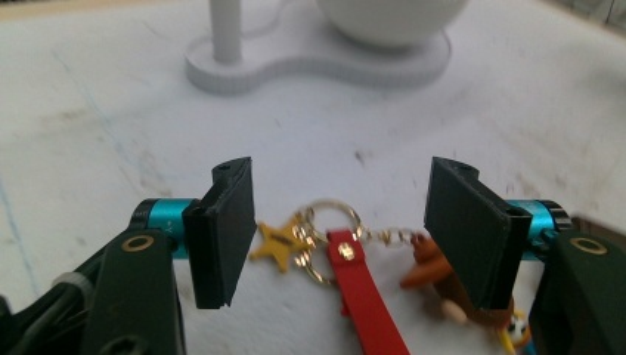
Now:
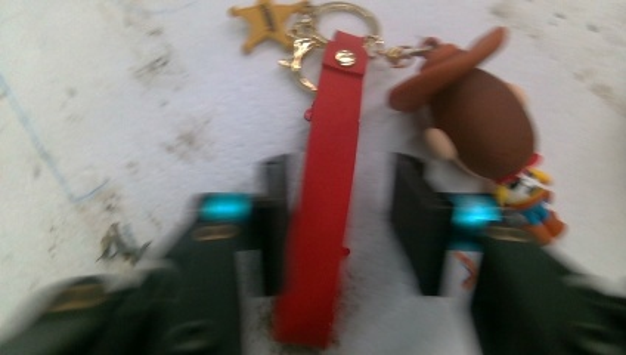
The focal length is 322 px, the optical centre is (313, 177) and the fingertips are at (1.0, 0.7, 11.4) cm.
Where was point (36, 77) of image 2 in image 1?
[48, 225]
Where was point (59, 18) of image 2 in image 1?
[83, 174]
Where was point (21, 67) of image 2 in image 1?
[38, 215]
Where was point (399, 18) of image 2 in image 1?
[359, 195]
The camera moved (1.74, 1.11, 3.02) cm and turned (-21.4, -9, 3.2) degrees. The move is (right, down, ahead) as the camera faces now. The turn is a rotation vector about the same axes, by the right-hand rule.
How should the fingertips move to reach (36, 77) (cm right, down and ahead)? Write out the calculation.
Same point in image 1: (48, 225)
Lens distortion: small
Corrected for the turn = (48, 225) rotated by (21.4, 9, -3.2) degrees = (122, 116)
Shift in x = 122 - 36 = 86 px
Pixels from centre = 122 - 313 = -191 px
Depth = (focal length * move right - pixels from centre * move ahead) / shift = (322 * 1.74 - (-191) * 3.02) / 86 = (560.28 - (-576.82)) / 86 = 1137.1 / 86 = 13.2 cm
Right of the camera: about -11.5 cm
Down from the camera: about -4.2 cm
Offset = (right, down, depth) - fingertips = (-11.5, -4.2, 13.2) - (1.0, 0.7, 11.4) = (-12.5, -4.9, 1.8) cm
Would closing now pinch that exact spot? no
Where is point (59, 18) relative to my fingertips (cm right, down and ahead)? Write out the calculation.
Same point in image 1: (83, 174)
Lens distortion: small
Corrected for the turn = (83, 174) rotated by (21.4, 9, -3.2) degrees = (137, 65)
Shift in x = 137 - 59 = 78 px
Pixels from centre = 137 - 313 = -176 px
Depth = (focal length * move right - pixels from centre * move ahead) / shift = (322 * 1.74 - (-176) * 3.02) / 78 = (560.28 - (-531.52)) / 78 = 1091.8 / 78 = 14.0 cm
Right of the camera: about -11.2 cm
Down from the camera: about -7.0 cm
Offset = (right, down, depth) - fingertips = (-11.2, -7.0, 14.0) - (1.0, 0.7, 11.4) = (-12.2, -7.7, 2.6) cm
Would closing now pinch that exact spot? no
